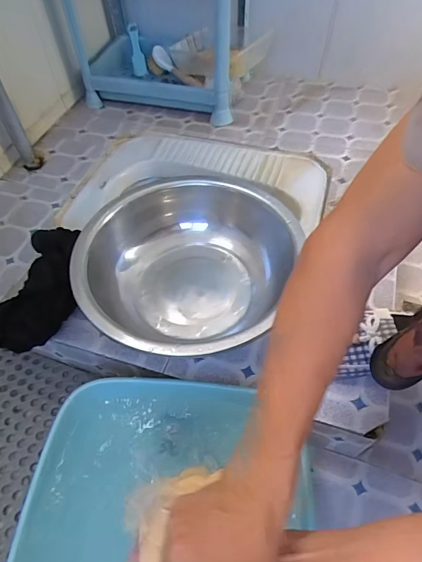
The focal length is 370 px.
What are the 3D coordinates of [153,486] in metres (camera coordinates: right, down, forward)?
(-0.063, 0.228, 0.399)

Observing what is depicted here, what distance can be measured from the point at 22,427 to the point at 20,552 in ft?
0.703

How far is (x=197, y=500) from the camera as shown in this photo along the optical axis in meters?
0.291

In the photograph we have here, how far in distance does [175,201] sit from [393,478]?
1.777 ft

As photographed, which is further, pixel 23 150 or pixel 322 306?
pixel 23 150

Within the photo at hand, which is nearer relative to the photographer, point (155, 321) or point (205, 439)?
point (205, 439)

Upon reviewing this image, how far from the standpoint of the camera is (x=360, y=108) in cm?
91.5

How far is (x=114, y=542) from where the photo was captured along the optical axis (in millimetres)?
431

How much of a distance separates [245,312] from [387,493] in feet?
1.069

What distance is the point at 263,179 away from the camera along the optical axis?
786 millimetres

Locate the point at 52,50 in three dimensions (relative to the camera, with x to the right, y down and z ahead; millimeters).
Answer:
(-377, -546, 897)

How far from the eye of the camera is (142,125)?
0.918m

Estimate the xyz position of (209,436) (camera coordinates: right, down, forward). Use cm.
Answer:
(-0.2, 20.4, 47.6)

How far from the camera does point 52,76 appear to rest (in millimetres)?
932

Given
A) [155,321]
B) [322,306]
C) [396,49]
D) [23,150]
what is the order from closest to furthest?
[322,306] < [155,321] < [23,150] < [396,49]

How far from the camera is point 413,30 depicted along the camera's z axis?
38.14 inches

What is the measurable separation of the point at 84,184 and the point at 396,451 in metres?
0.767

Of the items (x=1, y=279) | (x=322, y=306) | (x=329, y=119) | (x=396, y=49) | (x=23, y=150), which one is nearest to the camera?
(x=322, y=306)

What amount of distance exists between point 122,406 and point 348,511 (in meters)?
0.347

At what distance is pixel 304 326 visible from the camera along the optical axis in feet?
0.995

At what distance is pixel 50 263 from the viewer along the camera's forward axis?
1.820 ft

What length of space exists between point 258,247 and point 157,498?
0.386m

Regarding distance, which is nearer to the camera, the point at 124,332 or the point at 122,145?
the point at 124,332
